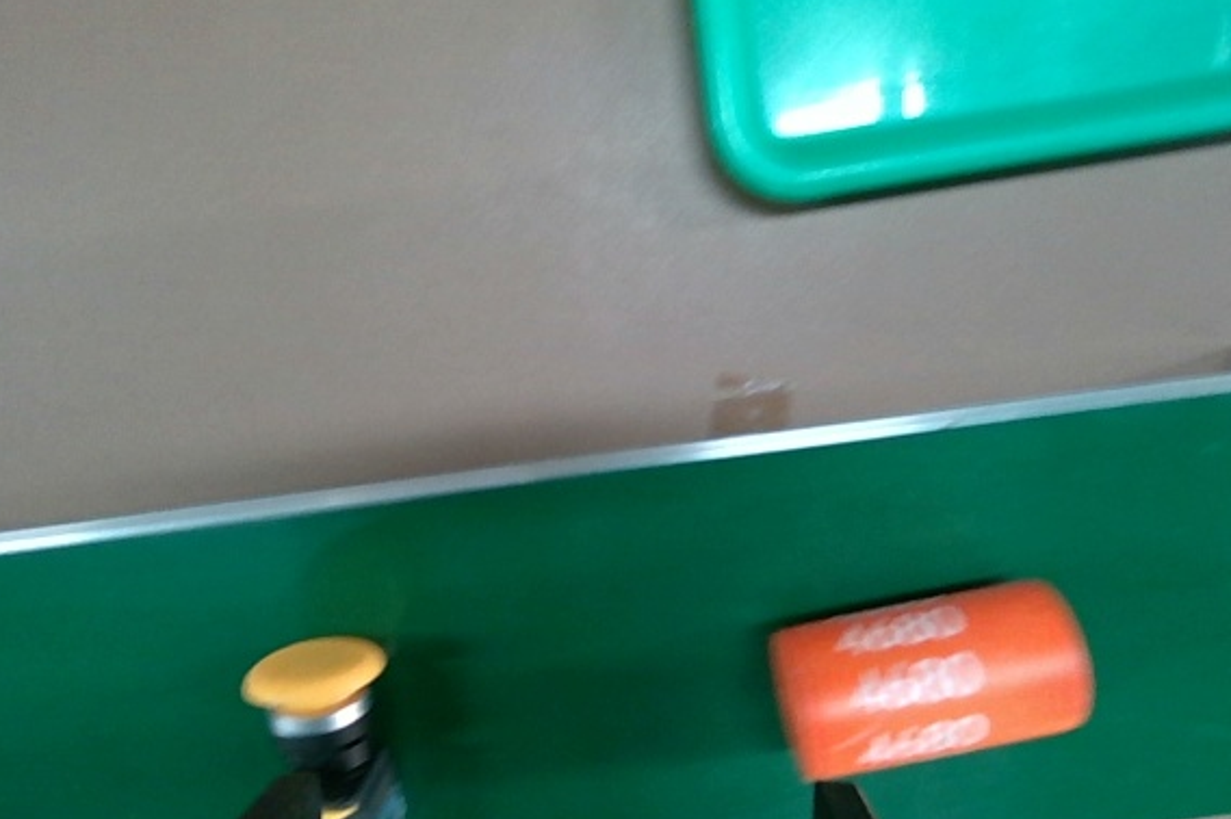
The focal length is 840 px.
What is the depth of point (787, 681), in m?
0.237
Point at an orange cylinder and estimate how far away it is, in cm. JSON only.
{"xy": [978, 668], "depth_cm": 23.2}
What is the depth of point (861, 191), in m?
0.302
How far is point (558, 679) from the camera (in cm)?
26.8
